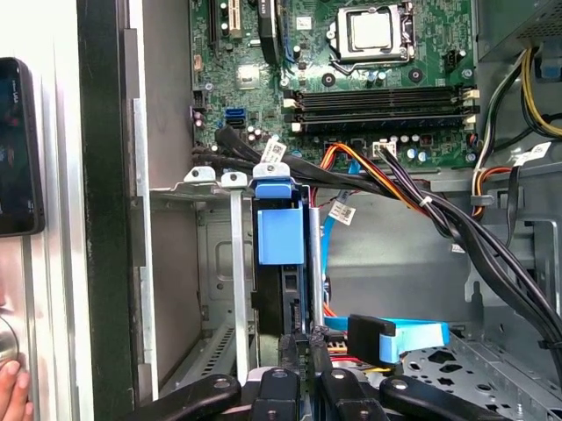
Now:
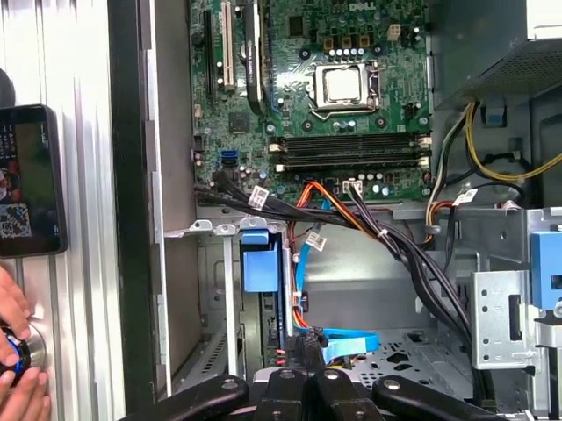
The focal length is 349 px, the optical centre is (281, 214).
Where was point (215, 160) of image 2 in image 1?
[218, 122]
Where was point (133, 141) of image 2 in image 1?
[106, 53]
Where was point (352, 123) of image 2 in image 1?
[382, 75]
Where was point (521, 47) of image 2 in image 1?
out of view
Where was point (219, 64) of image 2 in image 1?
[223, 5]
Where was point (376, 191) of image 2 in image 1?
[411, 157]
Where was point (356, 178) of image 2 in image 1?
[388, 140]
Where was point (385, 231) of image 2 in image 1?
[429, 199]
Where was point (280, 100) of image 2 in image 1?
[296, 48]
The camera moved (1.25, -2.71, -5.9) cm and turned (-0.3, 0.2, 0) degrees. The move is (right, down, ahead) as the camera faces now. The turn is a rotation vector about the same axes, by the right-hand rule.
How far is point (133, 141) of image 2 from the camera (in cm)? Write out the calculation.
Same point in image 1: (106, 53)
Lens distortion: small
With the camera's turn undone = (106, 53) rotated by (0.3, -0.2, 0) degrees = (104, 50)
Shift in y = 50 − 141 = -91 px
Pixels from centre = 50 − 214 = -164 px
Depth = (focal length × move down − pixels from centre × move ahead) ÷ shift = (349 × (-2.71) − (-164) × (-5.9)) ÷ (-91) = (-945.79 − 967.6) ÷ (-91) = -1913.39 ÷ (-91) = 21.0 cm
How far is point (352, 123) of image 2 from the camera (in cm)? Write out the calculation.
Same point in image 1: (382, 75)
Lens distortion: small
With the camera's turn undone = (382, 75) rotated by (0.3, -0.2, 0) degrees = (381, 73)
Shift in y = 73 − 123 = -50 px
Pixels from centre = 73 − 214 = -141 px
Depth = (focal length × move down − pixels from centre × move ahead) ÷ shift = (349 × (-2.71) − (-141) × (-5.9)) ÷ (-50) = (-945.79 − 831.9) ÷ (-50) = -1777.69 ÷ (-50) = 35.6 cm
